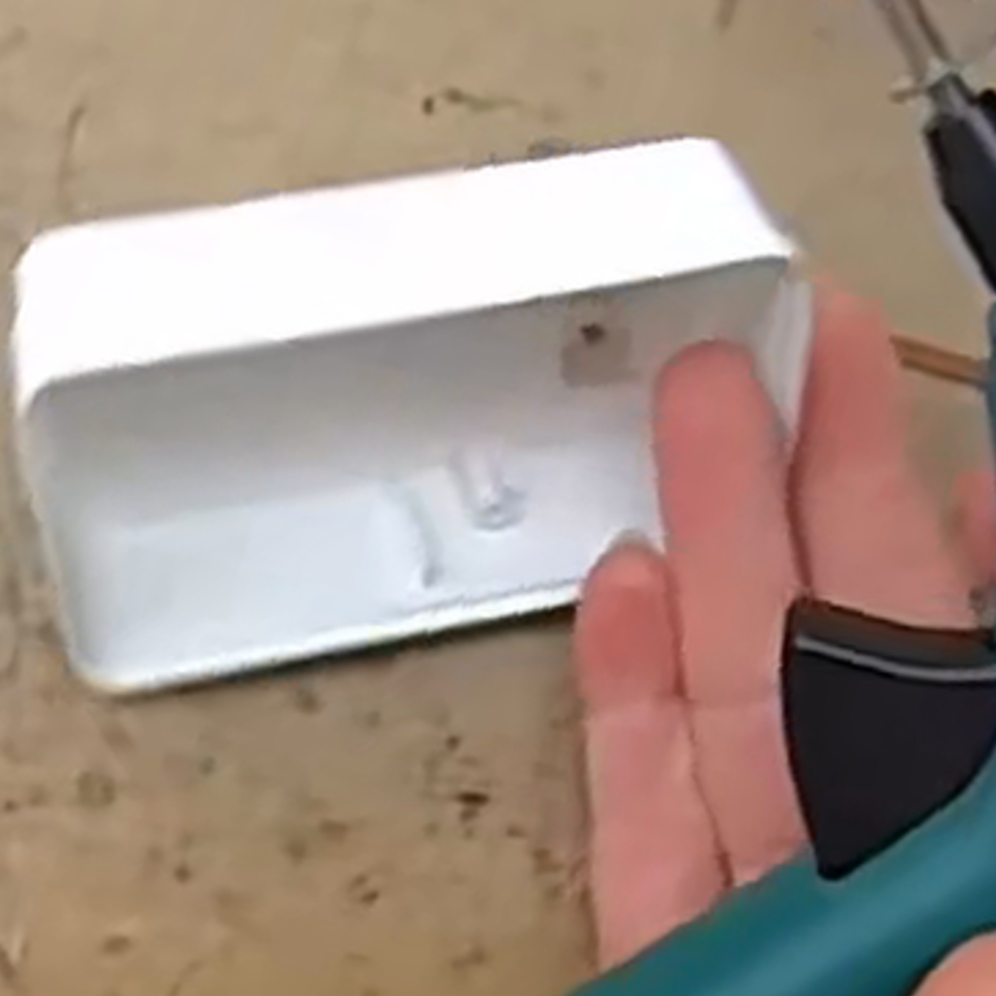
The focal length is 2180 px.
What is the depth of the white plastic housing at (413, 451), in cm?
26.7
